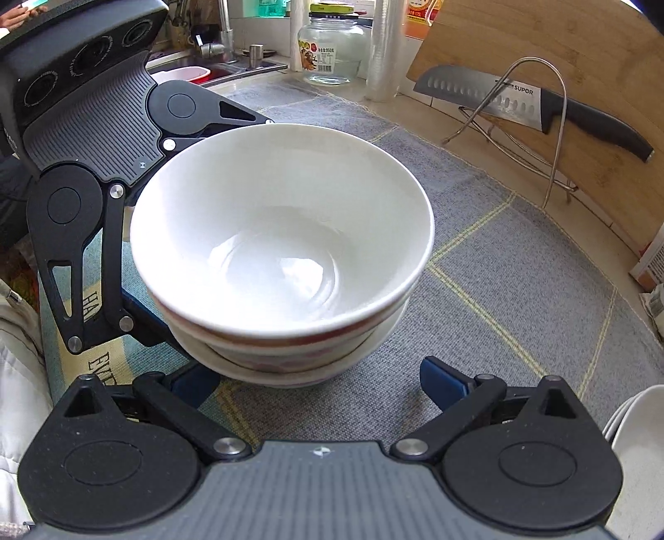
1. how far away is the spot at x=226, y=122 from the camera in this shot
Approx. 0.159 meters.
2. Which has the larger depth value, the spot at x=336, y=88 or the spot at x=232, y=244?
The spot at x=336, y=88.
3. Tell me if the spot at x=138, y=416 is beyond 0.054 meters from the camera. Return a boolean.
True
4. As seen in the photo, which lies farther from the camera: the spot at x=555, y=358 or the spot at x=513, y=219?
The spot at x=513, y=219.
